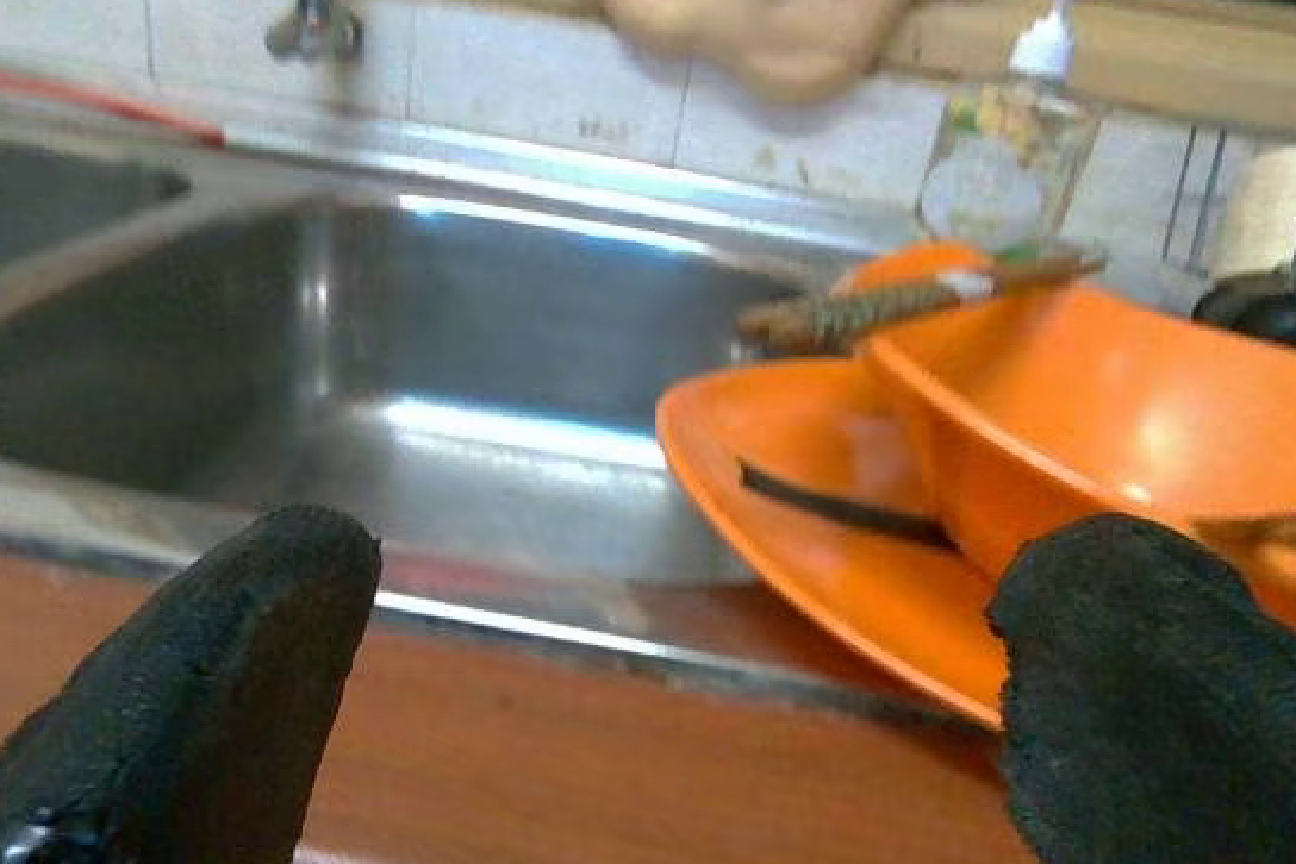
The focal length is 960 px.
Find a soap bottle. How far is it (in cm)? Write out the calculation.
Pixel: (1016, 132)
Edge pixels: (976, 86), (1100, 123)
Span in pixels = sqrt((1100 - 976)^2 + (123 - 86)^2) = 129 px
Actual span: about 6.4 cm
Distance from the camera = focal length * actual span / span in pixels = 960 * 6.4 / 129 = 47.6 cm
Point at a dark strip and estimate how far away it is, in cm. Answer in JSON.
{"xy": [873, 517], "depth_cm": 27.5}
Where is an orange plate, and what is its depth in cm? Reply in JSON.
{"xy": [811, 422], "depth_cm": 31.3}
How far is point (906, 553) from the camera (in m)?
0.26
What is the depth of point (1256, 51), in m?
0.59
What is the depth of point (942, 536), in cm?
27.1
